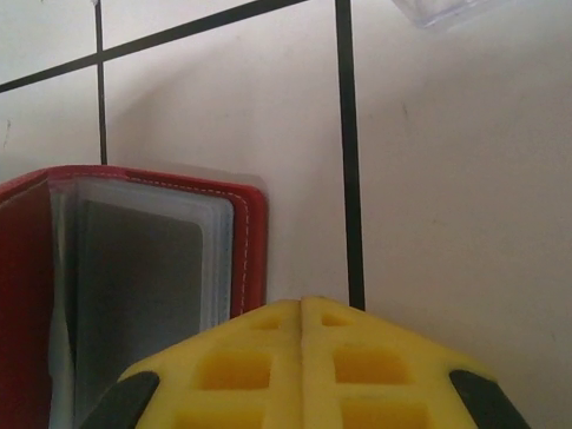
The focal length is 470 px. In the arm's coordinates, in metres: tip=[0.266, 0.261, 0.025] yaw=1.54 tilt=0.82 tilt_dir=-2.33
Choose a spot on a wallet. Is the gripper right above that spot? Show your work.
Wallet: pixel (98, 266)
Spot straight below the gripper: (341, 306)
Error right in the picture ~ -0.072 m
Error up in the picture ~ 0.003 m
Picture right, in the arm's axes = (cos(yaw), sin(yaw)) = (cos(1.54), sin(1.54)) = (0.031, 1.000)
Picture up, in the arm's axes = (-sin(yaw), cos(yaw)) = (-1.000, 0.031)
Move = error right * picture right + error up * picture up = -0.072 * (0.031, 1.000) + 0.003 * (-1.000, 0.031) = (-0.005, -0.072) m
Target = tip + move = (0.266, 0.261) + (-0.005, -0.072) = (0.261, 0.189) m
Distance to move = sqrt((-0.005)**2 + (-0.072)**2) = 0.072 m
Lined up (within 0.02 m)? 0.072 >= 0.02, so no
